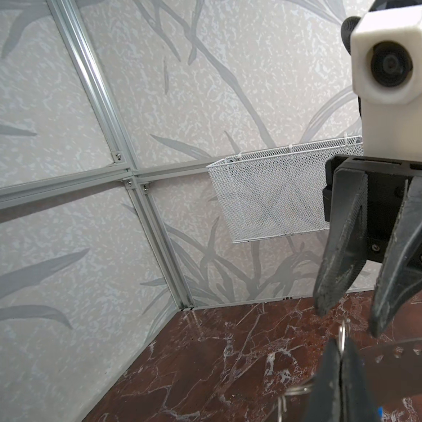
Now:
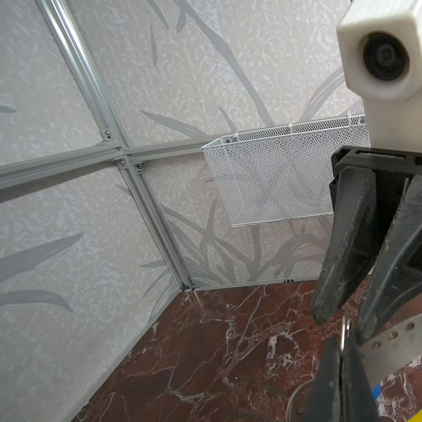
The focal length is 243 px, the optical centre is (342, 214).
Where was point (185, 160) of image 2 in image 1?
[189, 180]
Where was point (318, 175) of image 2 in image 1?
[316, 194]
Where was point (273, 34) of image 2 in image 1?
[276, 65]
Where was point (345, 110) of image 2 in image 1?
[341, 131]
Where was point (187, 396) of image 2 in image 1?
[182, 415]
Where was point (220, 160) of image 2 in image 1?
[224, 179]
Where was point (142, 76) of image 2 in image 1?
[153, 103]
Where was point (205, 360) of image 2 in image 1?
[202, 378]
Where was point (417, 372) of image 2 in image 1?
hidden
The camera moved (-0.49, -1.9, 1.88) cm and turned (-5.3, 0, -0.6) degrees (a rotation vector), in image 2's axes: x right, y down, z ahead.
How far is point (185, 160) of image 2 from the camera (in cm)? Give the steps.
Same point in image 1: (189, 180)
Lens distortion: small
With the camera's turn undone = (189, 180) rotated by (5.3, 0, 0.6) degrees = (187, 155)
Shift in y = 155 - 160 = -5 px, too small to triangulate
Depth by eye: about 61.8 cm
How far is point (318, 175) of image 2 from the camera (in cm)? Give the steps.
Same point in image 1: (316, 194)
Lens distortion: small
With the camera's turn undone = (316, 194) rotated by (5.3, 0, 0.6) degrees = (316, 171)
Shift in y = 171 - 175 = -4 px, too small to triangulate
Depth by eye: about 59.8 cm
